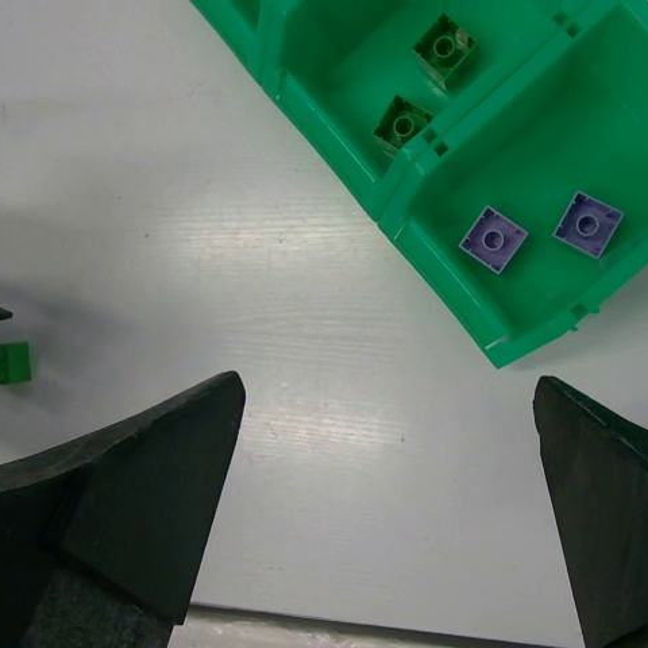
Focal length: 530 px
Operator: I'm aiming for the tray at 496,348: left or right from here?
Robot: Right.
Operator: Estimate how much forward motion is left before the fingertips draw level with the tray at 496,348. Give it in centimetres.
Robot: About 11.0 cm.
